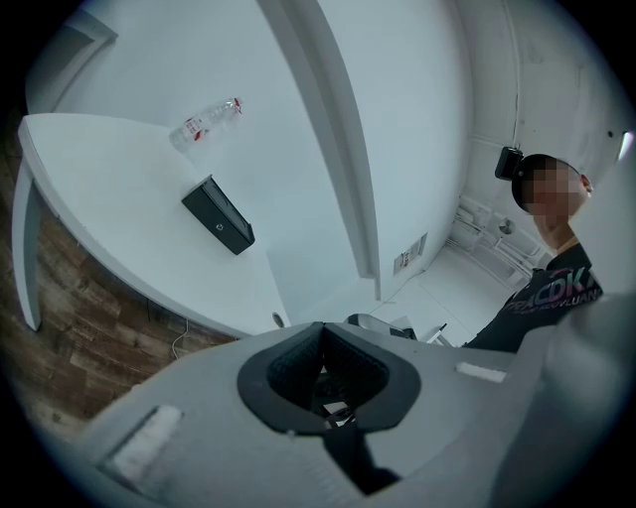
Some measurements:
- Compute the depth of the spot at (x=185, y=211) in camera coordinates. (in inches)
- 11.6 in
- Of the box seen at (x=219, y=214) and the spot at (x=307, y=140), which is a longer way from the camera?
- the spot at (x=307, y=140)
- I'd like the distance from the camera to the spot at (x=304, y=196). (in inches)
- 30.6 in
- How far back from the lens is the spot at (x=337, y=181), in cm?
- 80.9 cm
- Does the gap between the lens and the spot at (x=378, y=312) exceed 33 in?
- yes
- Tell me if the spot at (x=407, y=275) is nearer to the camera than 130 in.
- yes
